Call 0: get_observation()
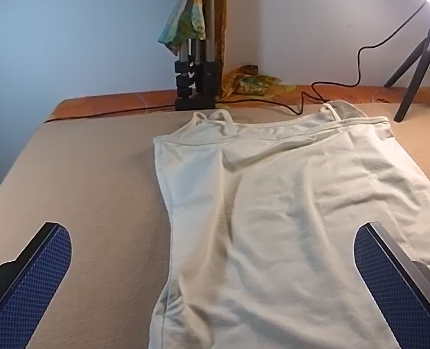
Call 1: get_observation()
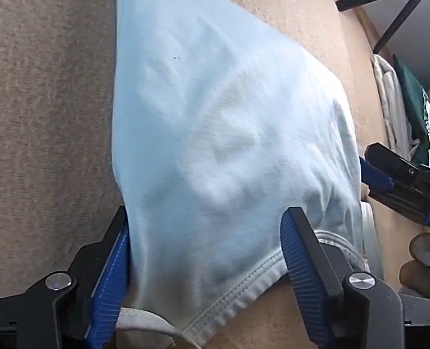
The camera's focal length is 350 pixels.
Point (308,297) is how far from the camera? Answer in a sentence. I'd say 8.7 centimeters.
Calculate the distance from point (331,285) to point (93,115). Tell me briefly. approx 9.3 centimeters
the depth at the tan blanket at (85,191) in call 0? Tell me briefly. About 39.4 centimeters.
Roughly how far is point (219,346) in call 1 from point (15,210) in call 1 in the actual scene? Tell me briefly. Estimated: 10.0 centimeters.
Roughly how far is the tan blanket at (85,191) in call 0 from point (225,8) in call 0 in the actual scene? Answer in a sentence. I'd say 33.1 centimeters.
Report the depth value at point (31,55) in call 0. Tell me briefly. Depth: 54.3 centimeters.
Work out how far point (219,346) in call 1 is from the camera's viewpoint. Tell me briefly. Roughly 13.8 centimeters.
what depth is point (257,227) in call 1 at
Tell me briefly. Roughly 13.1 centimeters from the viewpoint.
